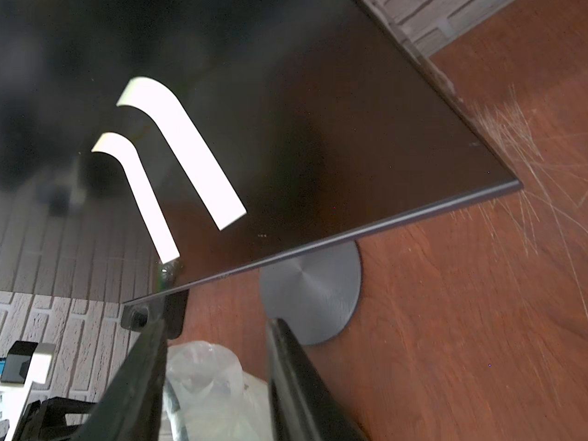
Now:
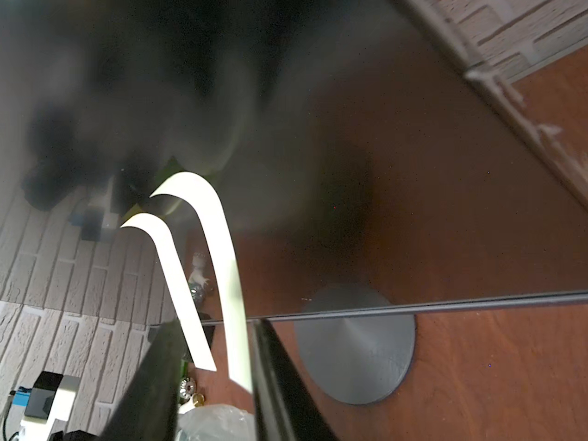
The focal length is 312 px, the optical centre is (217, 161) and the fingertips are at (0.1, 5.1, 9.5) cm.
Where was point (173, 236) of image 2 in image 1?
[142, 160]
